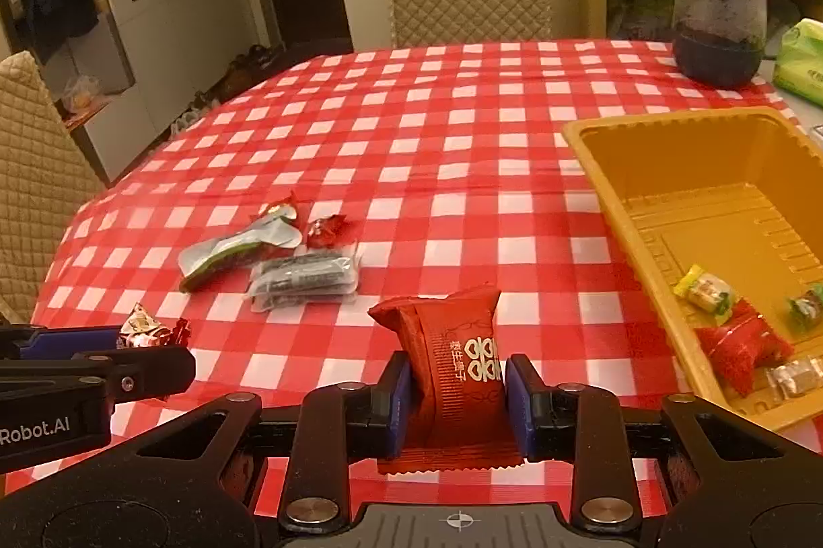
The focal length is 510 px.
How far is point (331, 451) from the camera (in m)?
0.071
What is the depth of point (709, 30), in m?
0.509
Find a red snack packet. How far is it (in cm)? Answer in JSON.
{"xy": [458, 421], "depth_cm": 12.5}
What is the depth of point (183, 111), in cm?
231.8
